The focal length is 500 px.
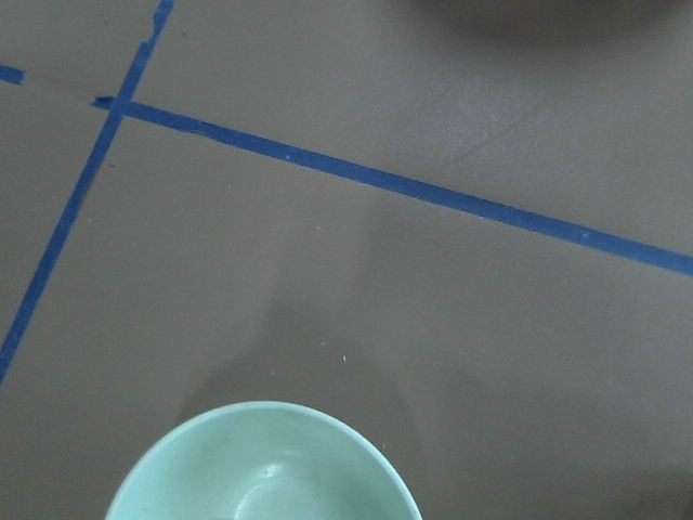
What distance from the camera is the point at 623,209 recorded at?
0.266 metres

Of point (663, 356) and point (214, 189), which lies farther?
point (214, 189)

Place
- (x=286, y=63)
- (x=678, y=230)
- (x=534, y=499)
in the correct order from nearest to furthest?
1. (x=534, y=499)
2. (x=678, y=230)
3. (x=286, y=63)

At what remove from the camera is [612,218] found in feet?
0.871

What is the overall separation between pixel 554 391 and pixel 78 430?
0.249m

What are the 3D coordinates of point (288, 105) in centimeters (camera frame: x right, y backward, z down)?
(-3.5, -29.6, -9.0)

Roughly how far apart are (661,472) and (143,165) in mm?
318

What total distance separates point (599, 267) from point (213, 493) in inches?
8.80

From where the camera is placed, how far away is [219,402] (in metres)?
0.264

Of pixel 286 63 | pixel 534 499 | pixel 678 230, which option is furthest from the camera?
pixel 286 63

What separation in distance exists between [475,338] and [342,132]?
13.7 cm

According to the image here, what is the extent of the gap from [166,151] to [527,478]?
264 mm

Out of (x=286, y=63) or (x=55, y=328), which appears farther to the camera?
(x=286, y=63)

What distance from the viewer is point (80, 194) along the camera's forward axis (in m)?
0.296

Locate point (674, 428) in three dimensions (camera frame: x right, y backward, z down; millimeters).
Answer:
(158, -242, 82)

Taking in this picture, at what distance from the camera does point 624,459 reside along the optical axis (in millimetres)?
241

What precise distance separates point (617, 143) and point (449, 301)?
0.418 feet

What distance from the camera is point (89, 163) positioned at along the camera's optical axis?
29.9 cm

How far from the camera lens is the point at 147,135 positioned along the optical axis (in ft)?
0.983

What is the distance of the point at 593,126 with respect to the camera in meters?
0.277

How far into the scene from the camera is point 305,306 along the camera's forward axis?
27.0 centimetres

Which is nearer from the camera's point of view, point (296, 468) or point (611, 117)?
point (296, 468)

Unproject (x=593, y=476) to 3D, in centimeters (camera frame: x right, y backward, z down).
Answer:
(11.8, -24.0, 10.5)
